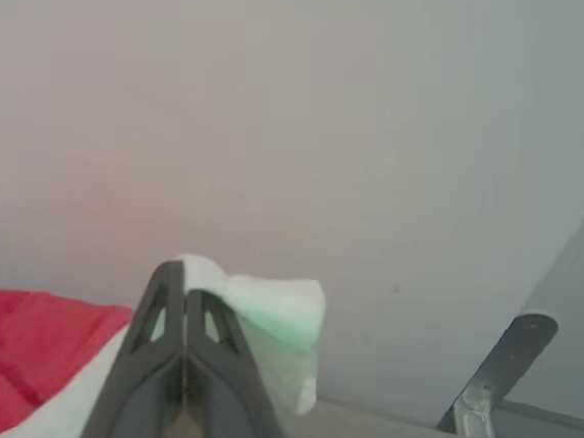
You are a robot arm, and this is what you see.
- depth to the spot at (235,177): 39.5 cm
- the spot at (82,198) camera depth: 41.4 cm
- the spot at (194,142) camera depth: 37.5 cm
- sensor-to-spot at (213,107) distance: 35.6 cm
